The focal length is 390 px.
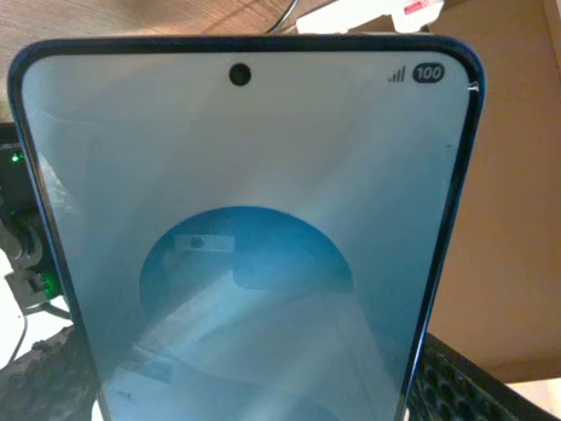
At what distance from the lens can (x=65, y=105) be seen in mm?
63

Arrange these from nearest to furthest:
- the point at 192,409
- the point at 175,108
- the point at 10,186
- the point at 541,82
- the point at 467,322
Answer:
the point at 175,108
the point at 192,409
the point at 10,186
the point at 541,82
the point at 467,322

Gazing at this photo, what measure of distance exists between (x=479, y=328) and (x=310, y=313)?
0.95m

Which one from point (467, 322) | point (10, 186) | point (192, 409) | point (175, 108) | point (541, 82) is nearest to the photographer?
point (175, 108)

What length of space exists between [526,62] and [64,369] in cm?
93.6

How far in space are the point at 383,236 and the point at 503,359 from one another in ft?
3.30

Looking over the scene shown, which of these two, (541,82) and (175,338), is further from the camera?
(541,82)

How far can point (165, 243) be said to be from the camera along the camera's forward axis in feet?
0.24

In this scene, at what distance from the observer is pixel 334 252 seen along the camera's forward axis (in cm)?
7.5

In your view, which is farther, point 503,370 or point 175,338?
point 503,370

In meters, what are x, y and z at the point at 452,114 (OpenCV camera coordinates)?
(0.028, -0.015, 0.065)

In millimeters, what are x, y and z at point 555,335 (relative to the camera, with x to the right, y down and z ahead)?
(591, 270, 872)

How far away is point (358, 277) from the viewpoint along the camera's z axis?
77 millimetres

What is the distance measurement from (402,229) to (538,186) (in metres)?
0.90

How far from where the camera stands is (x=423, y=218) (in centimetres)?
7.2

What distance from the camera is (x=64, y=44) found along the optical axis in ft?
0.19

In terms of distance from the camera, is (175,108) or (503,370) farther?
(503,370)

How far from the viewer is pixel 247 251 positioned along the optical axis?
2.91 inches

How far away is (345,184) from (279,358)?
0.134ft

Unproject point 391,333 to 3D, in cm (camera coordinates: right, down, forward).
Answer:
(2.3, 2.5, 8.3)

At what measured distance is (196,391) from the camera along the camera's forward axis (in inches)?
3.44

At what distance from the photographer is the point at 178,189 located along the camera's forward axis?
6.9cm

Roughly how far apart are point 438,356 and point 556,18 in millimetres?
912
